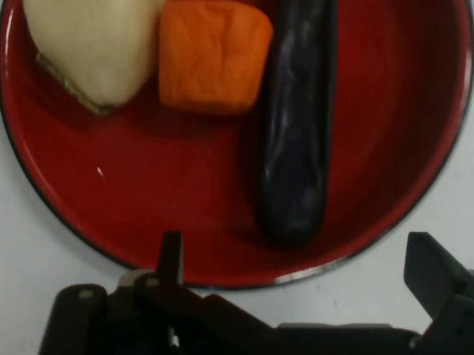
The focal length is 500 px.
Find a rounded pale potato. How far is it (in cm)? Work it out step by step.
Location: (93, 7)
Endpoints: (29, 31), (157, 31)
Span in the image = 157 - 29 = 128 px
True span: about 6.2 cm
Depth = focal length * true span / span in the image = 500 * 6.2 / 128 = 24.2 cm
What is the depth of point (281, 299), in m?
0.28
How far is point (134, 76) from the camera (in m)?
0.25
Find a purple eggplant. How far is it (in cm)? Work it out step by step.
Location: (302, 63)
Endpoints: (265, 97), (332, 102)
Span in the image = sqrt((332 - 265)^2 + (102 - 97)^2) = 67 px
True span: about 3.3 cm
Depth = focal length * true span / span in the image = 500 * 3.3 / 67 = 24.6 cm
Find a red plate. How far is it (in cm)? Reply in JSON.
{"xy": [136, 174], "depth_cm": 29.0}
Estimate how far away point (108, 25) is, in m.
0.23
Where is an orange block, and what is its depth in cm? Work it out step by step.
Location: (213, 41)
Endpoints: (213, 113), (217, 0)
Span in the image = sqrt((217 - 213)^2 + (113 - 0)^2) = 113 px
True span: about 5.4 cm
Depth = focal length * true span / span in the image = 500 * 5.4 / 113 = 23.9 cm
